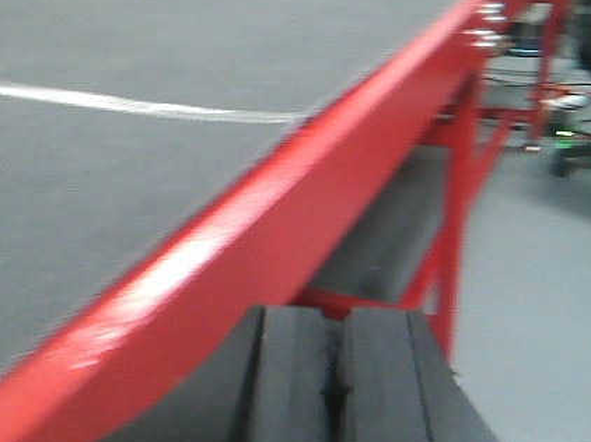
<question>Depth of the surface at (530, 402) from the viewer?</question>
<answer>1441 millimetres.</answer>
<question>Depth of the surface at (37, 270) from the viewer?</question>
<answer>371 millimetres.</answer>
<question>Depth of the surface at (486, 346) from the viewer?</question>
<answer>1608 millimetres.</answer>
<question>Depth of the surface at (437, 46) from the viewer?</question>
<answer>797 millimetres.</answer>
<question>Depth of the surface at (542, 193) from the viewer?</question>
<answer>2297 millimetres.</answer>
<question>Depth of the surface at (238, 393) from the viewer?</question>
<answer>92 millimetres.</answer>
